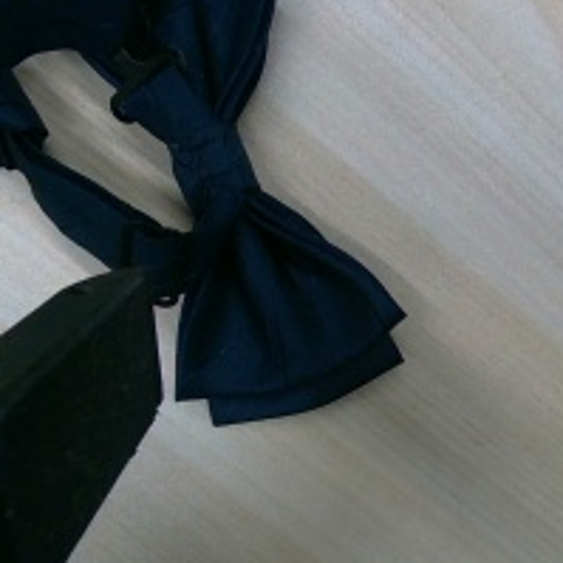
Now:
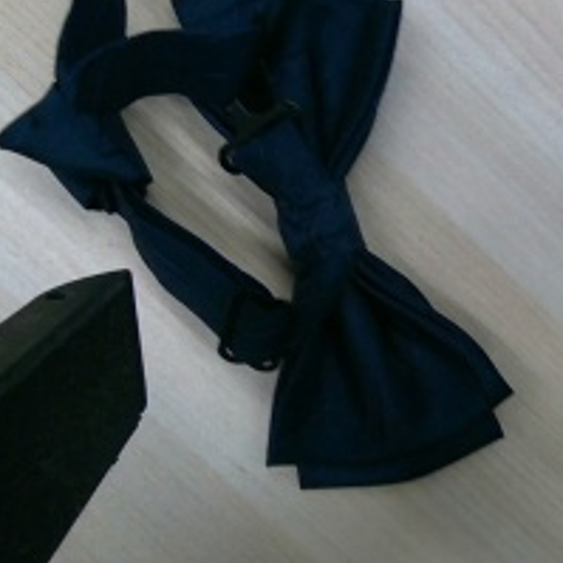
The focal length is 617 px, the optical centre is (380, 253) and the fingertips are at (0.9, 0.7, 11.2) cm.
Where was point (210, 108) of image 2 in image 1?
[99, 60]
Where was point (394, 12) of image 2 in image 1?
out of view
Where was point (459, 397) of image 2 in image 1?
[357, 324]
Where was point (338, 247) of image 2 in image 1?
[229, 184]
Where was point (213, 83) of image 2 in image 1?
[99, 33]
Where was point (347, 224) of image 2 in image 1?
[237, 162]
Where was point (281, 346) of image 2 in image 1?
[178, 280]
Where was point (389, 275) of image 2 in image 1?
[283, 213]
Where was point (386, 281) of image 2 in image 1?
[281, 218]
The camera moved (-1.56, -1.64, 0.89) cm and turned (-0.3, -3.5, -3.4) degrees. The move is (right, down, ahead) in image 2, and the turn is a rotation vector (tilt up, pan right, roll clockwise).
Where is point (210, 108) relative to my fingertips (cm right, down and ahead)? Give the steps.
In image 1: (99, 60)
Lens distortion: small
With the camera's turn undone = (99, 60) rotated by (0.3, 3.5, 3.4) degrees = (154, 46)
Shift in y = 46 − 108 = -62 px
Pixels from centre = 46 − 253 = -207 px
Depth = (focal length × move down − pixels from centre × move ahead) ÷ shift = (617 × (-1.64) − (-207) × 0.89) ÷ (-62) = (-1011.88 − (-184.23)) ÷ (-62) = -827.65 ÷ (-62) = 13.3 cm
Right of the camera = (x − centre x) × depth ÷ focal length = (210 − 380) × 13.3 ÷ 617 = -3.7 cm
Down from the camera = (y − centre y) × depth ÷ focal length = (108 − 253) × 13.3 ÷ 617 = -3.1 cm
From the fingertips = (right, down, depth) − fingertips = (-3.7, -3.1, 13.3) − (0.9, 0.7, 11.2) = (-4.6, -3.8, 2.1) cm
Would closing now pinch that exact spot? no
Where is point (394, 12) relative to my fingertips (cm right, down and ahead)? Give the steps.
In image 1: out of view, so can't triangulate
Depth ≈ 14.1 cm
Right of the camera = (x − centre x) × depth ÷ focal length = (394 − 380) × 14.1 ÷ 617 = 0.3 cm
Down from the camera = (y − centre y) × depth ÷ focal length = (12 − 253) × 14.1 ÷ 617 = -5.5 cm
From the fingertips = (right, down, depth) − fingertips = (0.3, -5.5, 14.1) − (0.9, 0.7, 11.2) = (-0.6, -6.2, 2.9) cm
Would closing now pinch that exact spot? no
